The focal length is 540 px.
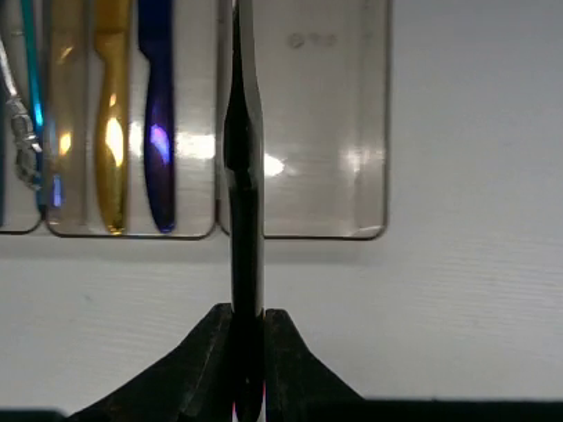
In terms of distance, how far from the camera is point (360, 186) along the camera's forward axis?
0.31 meters

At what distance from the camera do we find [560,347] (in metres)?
0.31

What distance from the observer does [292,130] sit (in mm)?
309

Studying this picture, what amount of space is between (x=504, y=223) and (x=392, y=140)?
3.17 inches

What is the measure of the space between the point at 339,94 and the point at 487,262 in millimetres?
128

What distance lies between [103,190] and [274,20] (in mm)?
135

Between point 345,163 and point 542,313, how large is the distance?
0.14 m

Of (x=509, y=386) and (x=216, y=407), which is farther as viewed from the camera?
(x=509, y=386)

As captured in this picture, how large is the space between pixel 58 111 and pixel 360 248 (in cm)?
18.5

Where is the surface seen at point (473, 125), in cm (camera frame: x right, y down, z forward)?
(11.0, -4.9, 31.7)

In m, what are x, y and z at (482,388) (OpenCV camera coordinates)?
(0.116, 0.102, 0.306)

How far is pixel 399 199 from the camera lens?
0.31 m

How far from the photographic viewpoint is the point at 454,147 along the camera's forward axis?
315 millimetres

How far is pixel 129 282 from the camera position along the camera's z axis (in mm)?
301

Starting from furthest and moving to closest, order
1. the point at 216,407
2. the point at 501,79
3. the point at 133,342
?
1. the point at 501,79
2. the point at 133,342
3. the point at 216,407

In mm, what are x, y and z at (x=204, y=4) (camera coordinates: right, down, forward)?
(-43, -115, 311)

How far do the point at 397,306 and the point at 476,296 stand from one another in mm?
46

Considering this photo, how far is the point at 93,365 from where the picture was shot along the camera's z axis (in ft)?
0.97

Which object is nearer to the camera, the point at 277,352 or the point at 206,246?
the point at 277,352

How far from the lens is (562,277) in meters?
0.31

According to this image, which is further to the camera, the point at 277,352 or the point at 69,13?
the point at 69,13

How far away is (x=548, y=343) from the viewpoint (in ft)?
1.02

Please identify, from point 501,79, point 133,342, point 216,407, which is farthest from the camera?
point 501,79
